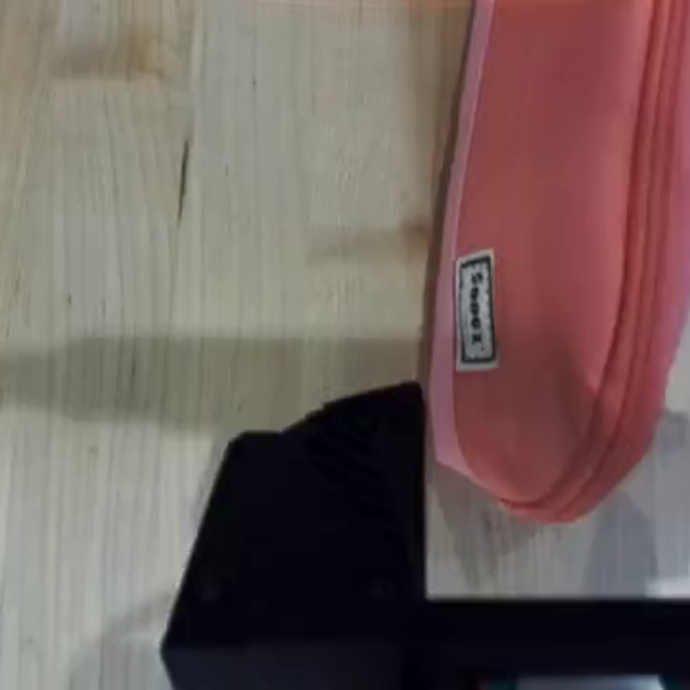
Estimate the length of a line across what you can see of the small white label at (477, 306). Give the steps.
True size ≈ 3.7 cm
Edge pixels: (477, 252), (477, 368)
Size in pixels = 368 - 252 = 116 px
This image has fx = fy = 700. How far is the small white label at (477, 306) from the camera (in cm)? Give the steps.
Depth = focal length * true size / size in pixels = 700 * 3.7 / 116 = 22.3 cm
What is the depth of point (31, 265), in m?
0.235
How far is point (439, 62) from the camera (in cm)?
27.4
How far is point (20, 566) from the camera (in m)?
0.224
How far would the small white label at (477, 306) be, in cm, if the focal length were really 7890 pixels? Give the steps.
Depth = focal length * true size / size in pixels = 7890 * 3.7 / 116 = 251.7 cm
